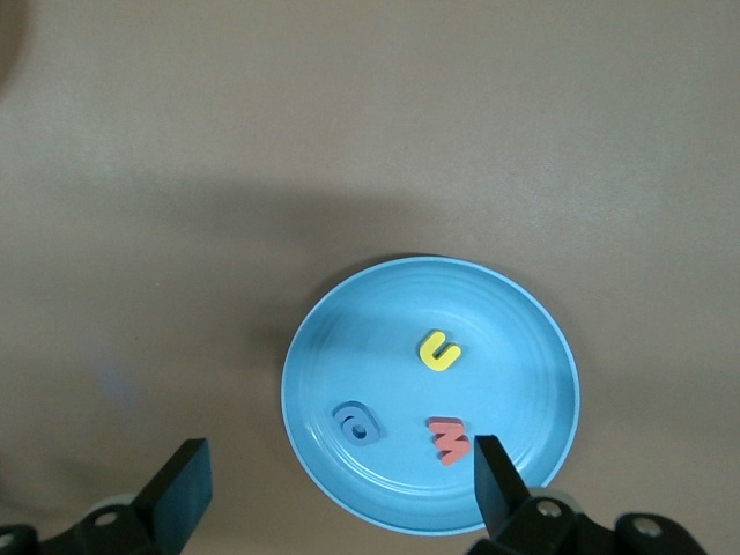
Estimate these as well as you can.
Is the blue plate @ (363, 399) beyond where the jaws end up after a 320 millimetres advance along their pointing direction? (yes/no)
no
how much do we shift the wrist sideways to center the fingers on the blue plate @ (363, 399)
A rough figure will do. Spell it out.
six millimetres right
